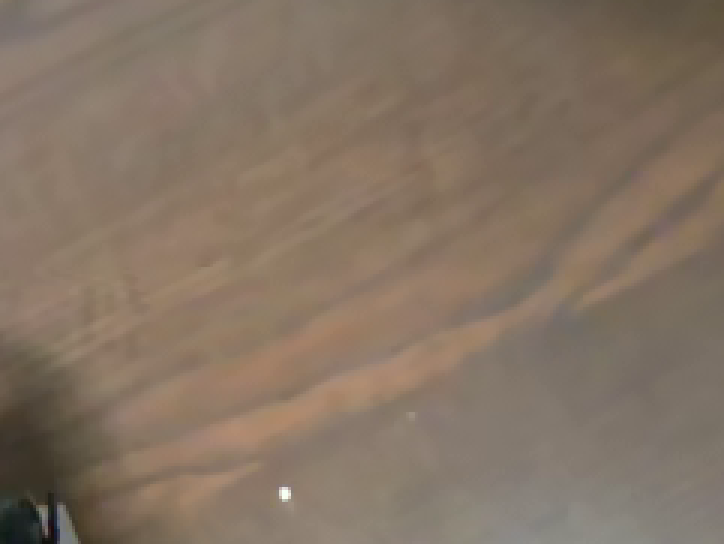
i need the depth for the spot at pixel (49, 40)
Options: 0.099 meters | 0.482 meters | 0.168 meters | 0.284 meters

0.482 meters

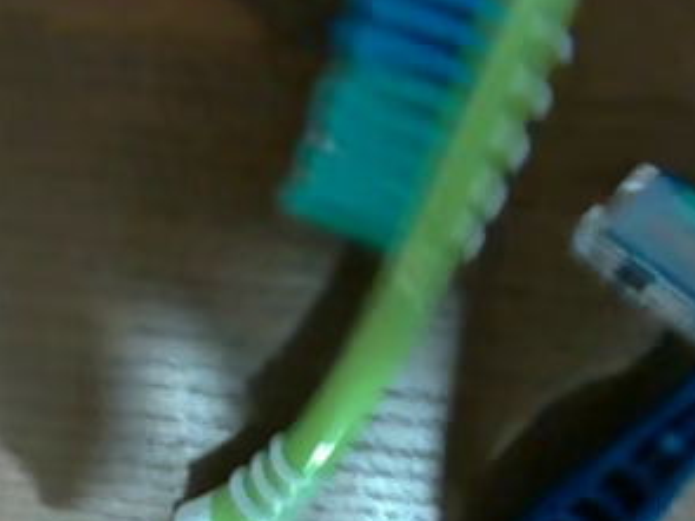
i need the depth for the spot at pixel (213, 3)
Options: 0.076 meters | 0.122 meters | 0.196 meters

0.076 meters

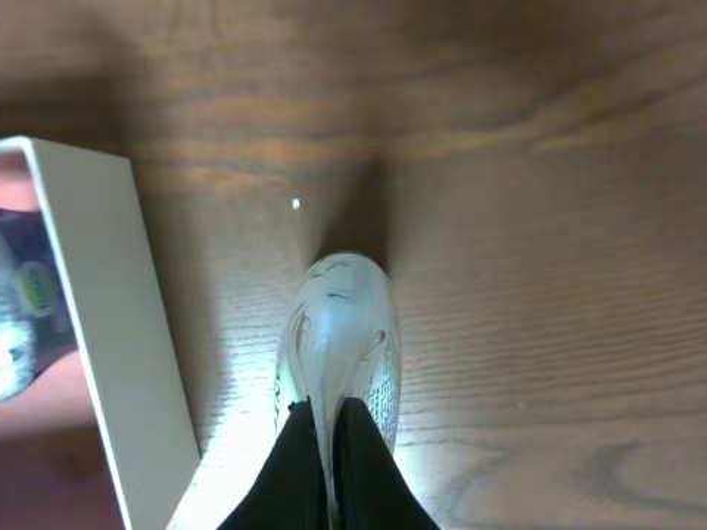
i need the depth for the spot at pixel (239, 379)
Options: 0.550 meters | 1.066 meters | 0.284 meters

0.284 meters

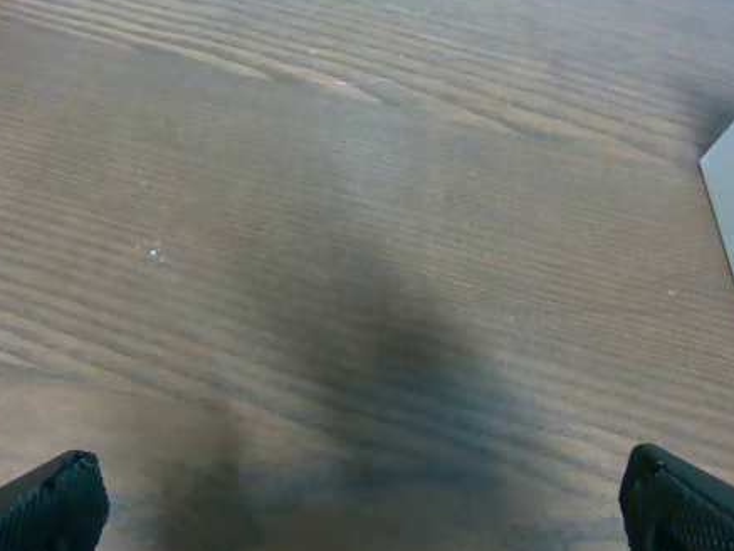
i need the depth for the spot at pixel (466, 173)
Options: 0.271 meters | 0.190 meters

0.271 meters

